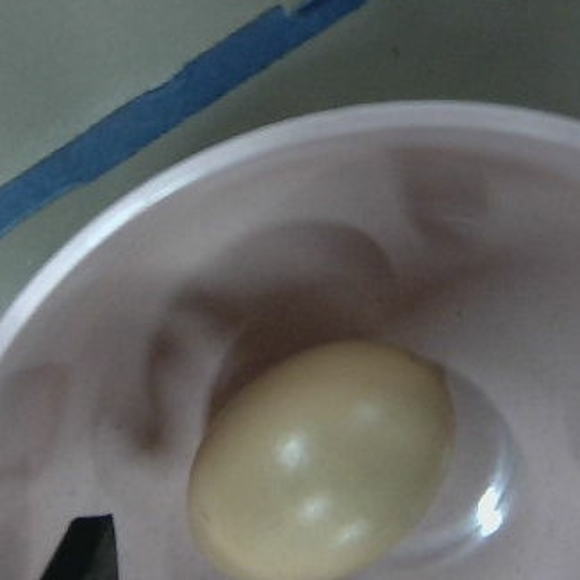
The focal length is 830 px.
Question: Can you tell me how I should move the hand, sideways, vertically and forward or back, to get to the egg (m)? Format: JSON Positive means right and down and forward.
Answer: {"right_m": -0.007, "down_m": -0.015, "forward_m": -0.004}

